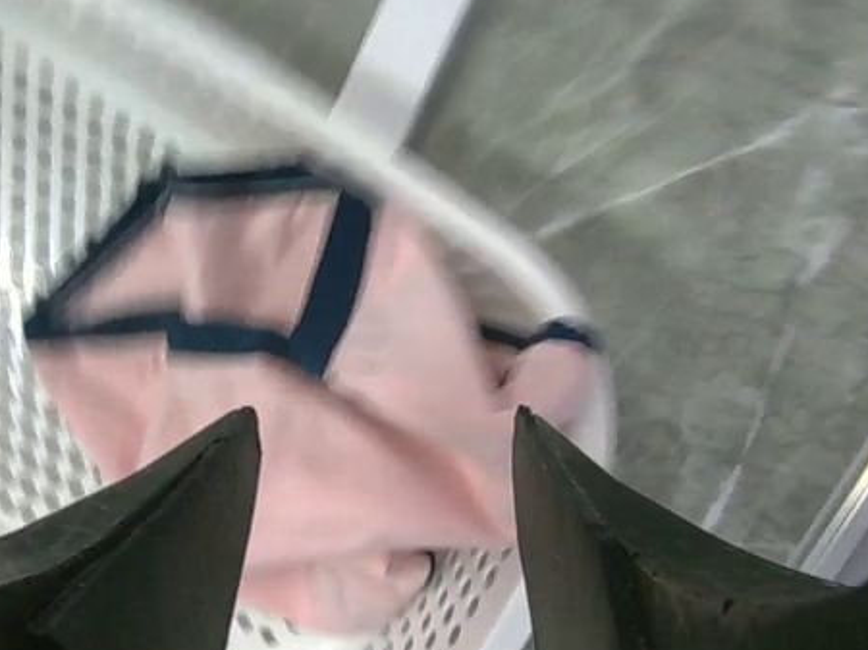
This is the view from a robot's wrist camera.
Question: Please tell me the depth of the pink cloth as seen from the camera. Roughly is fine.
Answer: 24 centimeters or so.

